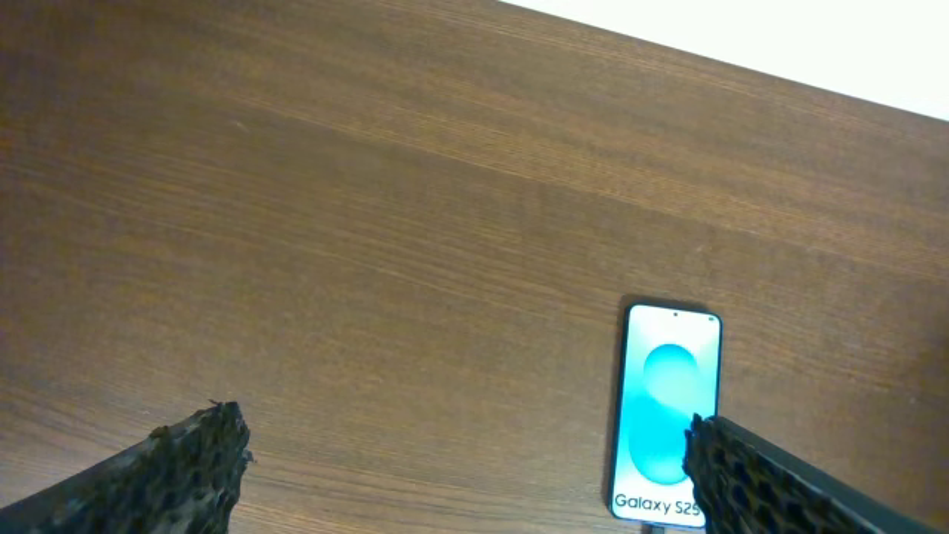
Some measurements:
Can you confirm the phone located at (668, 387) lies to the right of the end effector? yep
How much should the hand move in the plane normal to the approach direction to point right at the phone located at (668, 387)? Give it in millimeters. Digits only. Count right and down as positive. 146, 169
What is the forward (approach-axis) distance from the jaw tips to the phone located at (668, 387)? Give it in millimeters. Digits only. 216
